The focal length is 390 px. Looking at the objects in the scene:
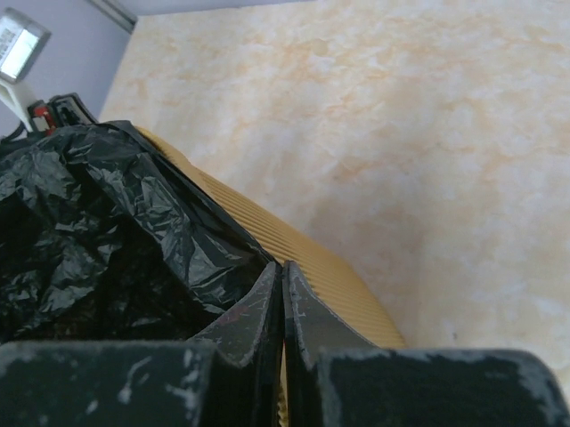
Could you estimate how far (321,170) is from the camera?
49.5 cm

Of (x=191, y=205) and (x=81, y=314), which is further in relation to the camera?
(x=81, y=314)

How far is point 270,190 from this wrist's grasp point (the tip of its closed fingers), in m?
0.381

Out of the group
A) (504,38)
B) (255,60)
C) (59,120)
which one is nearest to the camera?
(59,120)

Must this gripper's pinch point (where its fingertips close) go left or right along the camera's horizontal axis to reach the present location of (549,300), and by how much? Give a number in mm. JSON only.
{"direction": "right", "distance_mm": 243}

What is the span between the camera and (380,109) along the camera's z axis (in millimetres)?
476

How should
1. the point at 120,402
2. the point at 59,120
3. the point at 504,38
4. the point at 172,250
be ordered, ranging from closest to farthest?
the point at 120,402, the point at 172,250, the point at 59,120, the point at 504,38

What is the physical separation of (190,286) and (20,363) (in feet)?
0.414

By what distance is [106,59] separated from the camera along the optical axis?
0.824 meters

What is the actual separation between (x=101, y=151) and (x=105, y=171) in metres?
0.011

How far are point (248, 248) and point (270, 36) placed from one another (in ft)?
1.729

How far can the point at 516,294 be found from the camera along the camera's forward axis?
35.7cm

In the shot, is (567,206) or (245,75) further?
(245,75)

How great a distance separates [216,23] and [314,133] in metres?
0.319

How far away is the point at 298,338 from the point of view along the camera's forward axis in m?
0.078

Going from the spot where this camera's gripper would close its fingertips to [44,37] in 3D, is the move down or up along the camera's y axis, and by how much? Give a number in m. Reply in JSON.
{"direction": "up", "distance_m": 0.141}

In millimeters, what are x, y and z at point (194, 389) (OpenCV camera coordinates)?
(-8, 15, 32)

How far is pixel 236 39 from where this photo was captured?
0.638 metres

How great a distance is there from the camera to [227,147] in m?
0.586

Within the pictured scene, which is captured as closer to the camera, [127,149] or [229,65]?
[127,149]

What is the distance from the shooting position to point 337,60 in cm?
52.7

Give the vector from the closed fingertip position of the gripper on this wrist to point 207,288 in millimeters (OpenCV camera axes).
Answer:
(-30, 9, 6)

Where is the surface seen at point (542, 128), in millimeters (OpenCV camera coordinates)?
(261, -86, 381)

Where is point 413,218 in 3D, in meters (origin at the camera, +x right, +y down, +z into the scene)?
(0.142, 0.006, 0.422)

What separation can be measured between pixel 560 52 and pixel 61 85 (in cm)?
82.4

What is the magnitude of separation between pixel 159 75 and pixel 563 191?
2.149 feet

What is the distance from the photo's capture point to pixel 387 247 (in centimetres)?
42.8
